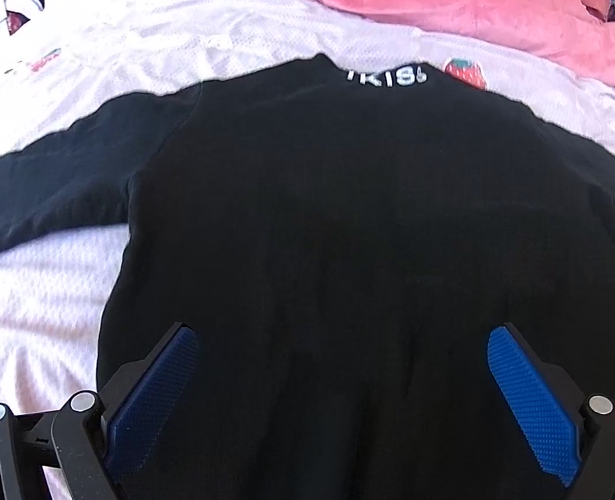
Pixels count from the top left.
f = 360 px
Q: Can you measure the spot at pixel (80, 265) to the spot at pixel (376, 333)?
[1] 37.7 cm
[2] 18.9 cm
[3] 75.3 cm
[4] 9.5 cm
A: 2
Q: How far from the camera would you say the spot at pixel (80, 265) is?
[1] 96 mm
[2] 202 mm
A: 2
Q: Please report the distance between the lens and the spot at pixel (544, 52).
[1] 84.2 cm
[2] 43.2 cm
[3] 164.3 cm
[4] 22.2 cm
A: 2
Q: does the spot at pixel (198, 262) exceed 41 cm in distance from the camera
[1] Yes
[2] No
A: 2
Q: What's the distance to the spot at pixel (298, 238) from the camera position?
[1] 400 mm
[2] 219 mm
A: 2
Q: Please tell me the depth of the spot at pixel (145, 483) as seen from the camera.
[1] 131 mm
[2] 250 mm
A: 1
